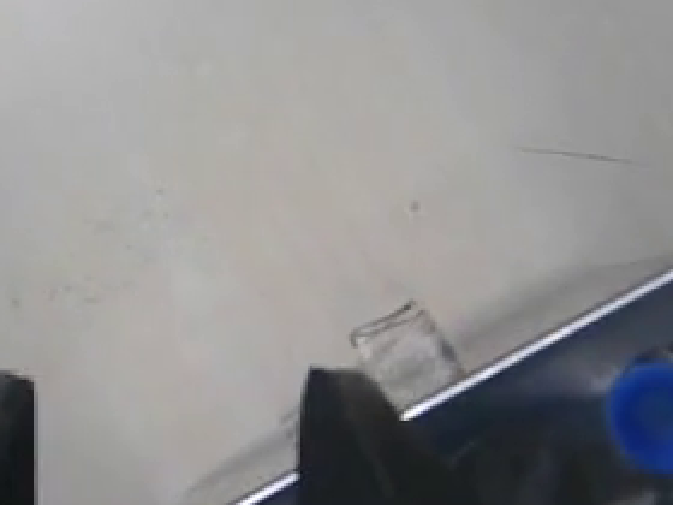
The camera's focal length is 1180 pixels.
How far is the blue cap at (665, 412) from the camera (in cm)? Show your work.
Actual span ~ 1.2 cm
Edge pixels: (665, 364), (665, 474)
Span in pixels = 474 - 364 = 110 px
Depth = focal length * actual span / span in pixels = 1180 * 1.2 / 110 = 12.9 cm
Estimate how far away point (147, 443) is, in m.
0.257
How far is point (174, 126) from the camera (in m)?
0.270
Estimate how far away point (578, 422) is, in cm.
16.4
